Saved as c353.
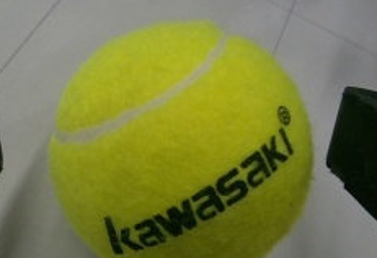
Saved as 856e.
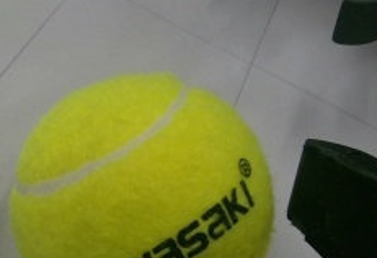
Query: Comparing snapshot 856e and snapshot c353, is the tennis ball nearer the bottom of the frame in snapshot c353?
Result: no
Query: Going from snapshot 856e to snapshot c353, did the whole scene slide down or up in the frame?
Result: up
